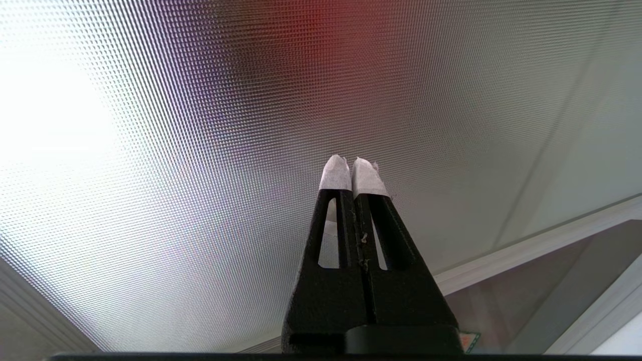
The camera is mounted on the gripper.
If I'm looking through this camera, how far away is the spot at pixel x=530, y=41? 280 millimetres.
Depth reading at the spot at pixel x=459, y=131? 325 millimetres.
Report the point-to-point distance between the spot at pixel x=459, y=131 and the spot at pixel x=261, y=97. 200 millimetres.
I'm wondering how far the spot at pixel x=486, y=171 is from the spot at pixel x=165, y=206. 337 millimetres.
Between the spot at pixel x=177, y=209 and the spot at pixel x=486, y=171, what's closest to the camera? The spot at pixel x=177, y=209.
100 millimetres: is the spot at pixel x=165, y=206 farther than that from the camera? Yes.
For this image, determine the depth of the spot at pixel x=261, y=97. 252 millimetres.
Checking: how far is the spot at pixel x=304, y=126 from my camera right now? 277 millimetres.
